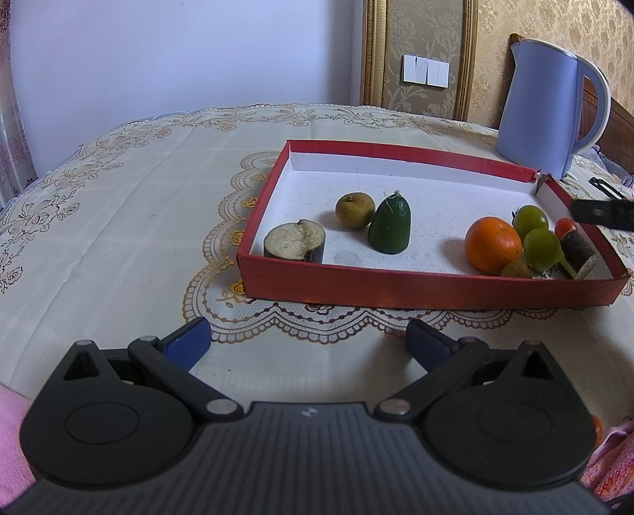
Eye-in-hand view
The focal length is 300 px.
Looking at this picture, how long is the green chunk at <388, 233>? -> 4.0 cm
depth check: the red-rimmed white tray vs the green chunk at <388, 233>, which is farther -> the red-rimmed white tray
